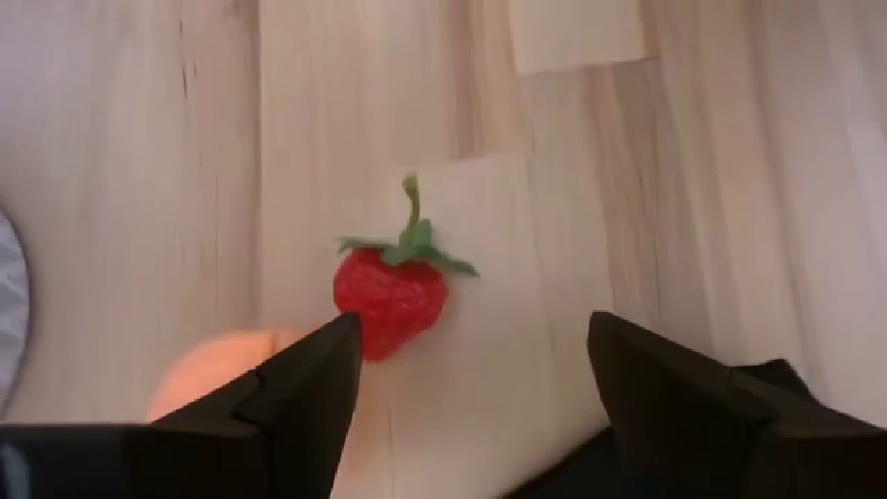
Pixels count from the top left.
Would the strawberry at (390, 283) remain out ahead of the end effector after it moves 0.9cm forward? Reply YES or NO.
YES
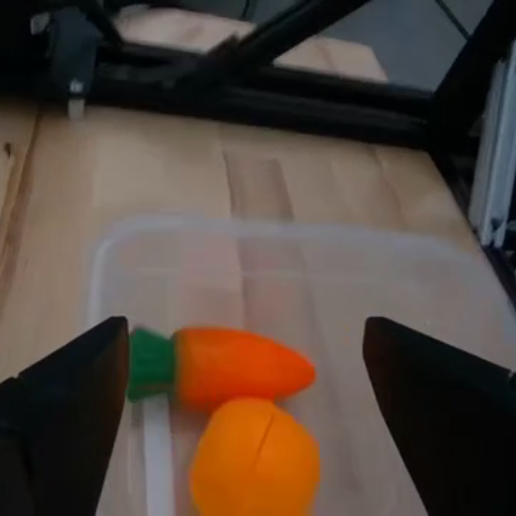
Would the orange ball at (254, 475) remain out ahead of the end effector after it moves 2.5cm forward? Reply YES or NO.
YES
